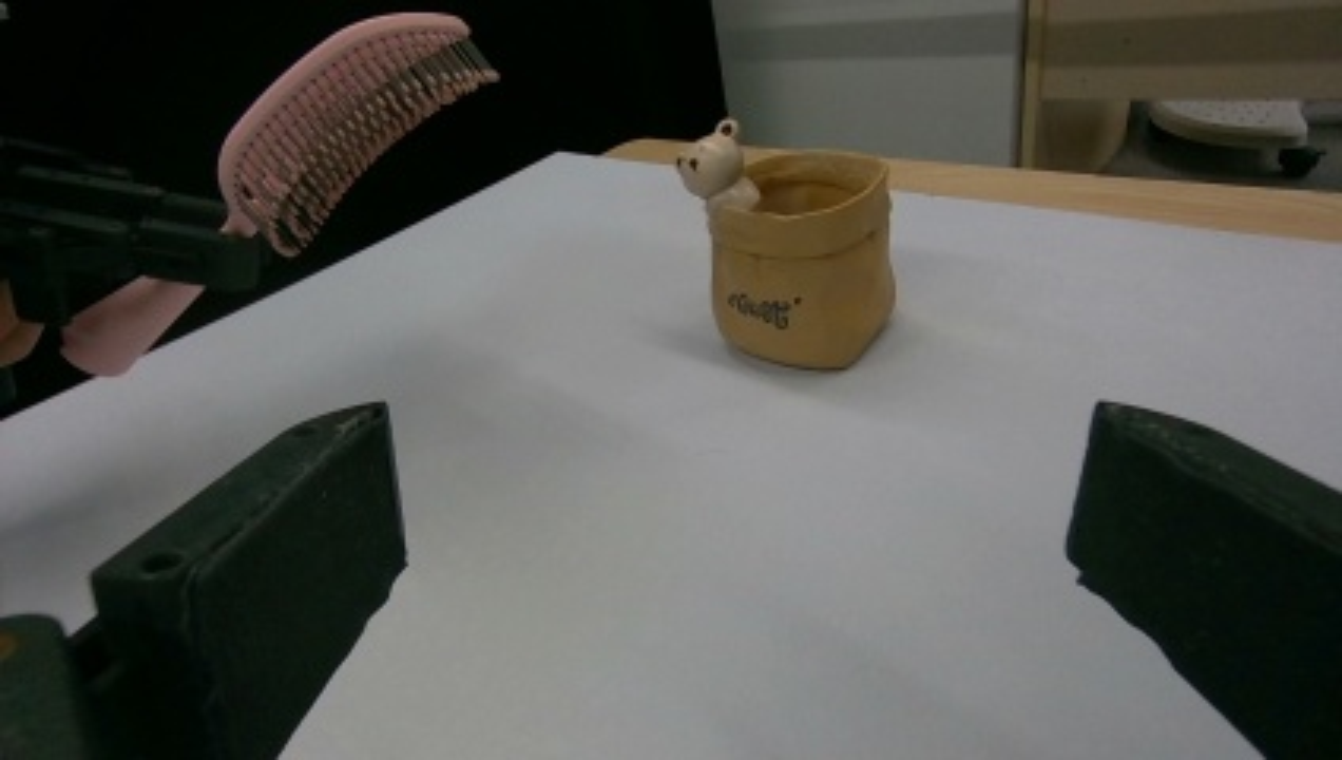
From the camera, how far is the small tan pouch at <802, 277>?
The camera is separated from the small tan pouch at <802, 277> by 28.0 cm.
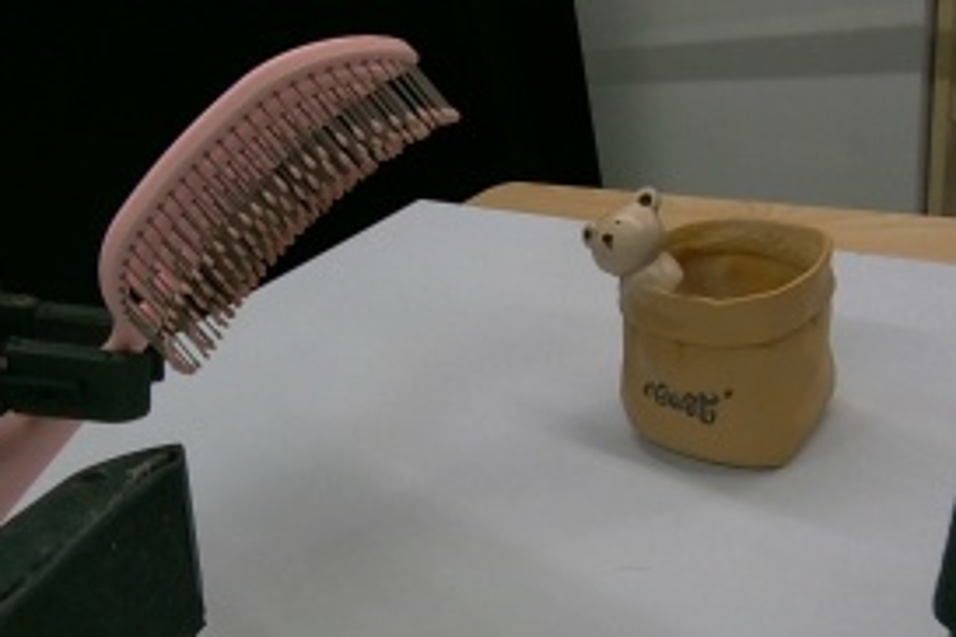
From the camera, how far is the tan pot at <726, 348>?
The camera is separated from the tan pot at <726, 348> by 26.7 cm.
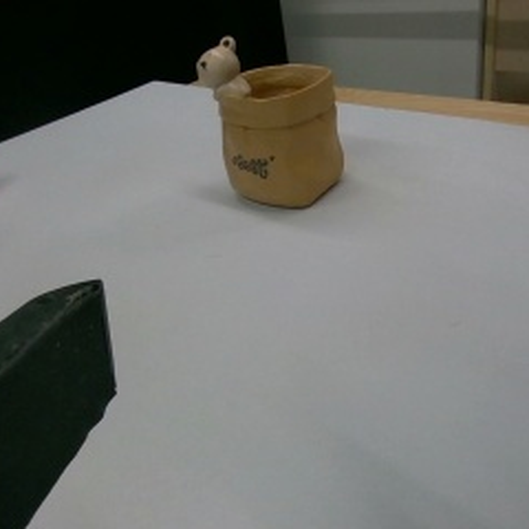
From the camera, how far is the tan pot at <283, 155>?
The camera is separated from the tan pot at <283, 155> by 30.2 cm.
